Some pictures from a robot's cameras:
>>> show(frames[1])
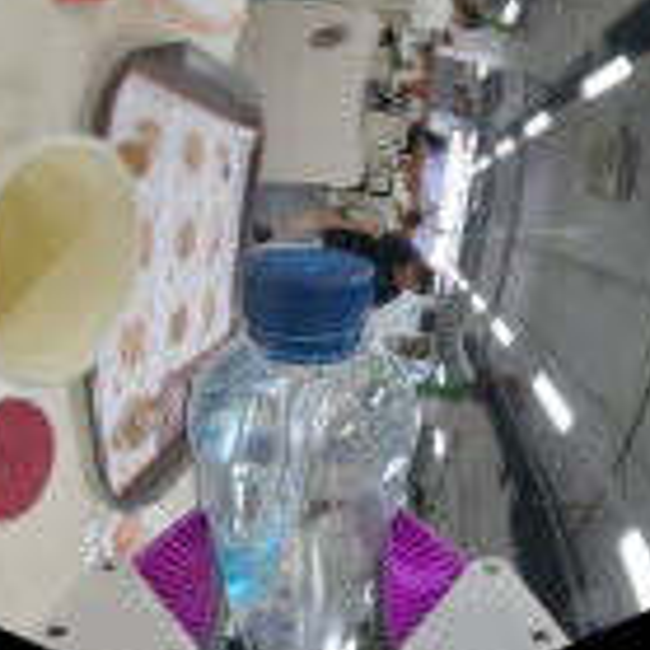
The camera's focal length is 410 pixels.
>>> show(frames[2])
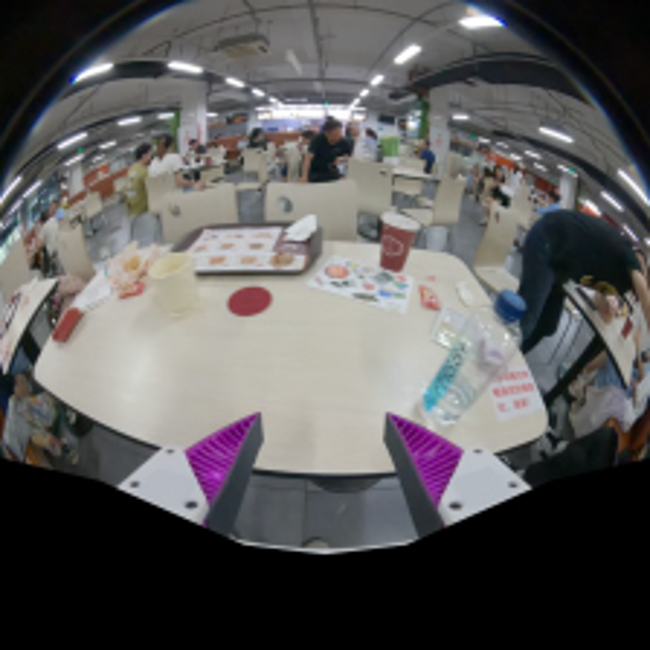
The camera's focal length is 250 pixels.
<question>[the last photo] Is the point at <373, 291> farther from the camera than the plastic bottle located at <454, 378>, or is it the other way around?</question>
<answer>the point at <373, 291></answer>
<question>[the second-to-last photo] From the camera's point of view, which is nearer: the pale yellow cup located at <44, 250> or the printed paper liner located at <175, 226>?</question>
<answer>the pale yellow cup</answer>
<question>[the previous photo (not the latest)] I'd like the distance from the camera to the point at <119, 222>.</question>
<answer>15 centimeters</answer>
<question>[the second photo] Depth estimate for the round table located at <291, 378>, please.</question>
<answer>36 centimeters</answer>
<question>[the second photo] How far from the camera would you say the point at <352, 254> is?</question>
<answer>65 centimeters</answer>
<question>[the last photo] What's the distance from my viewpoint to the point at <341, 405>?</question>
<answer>33 centimeters</answer>
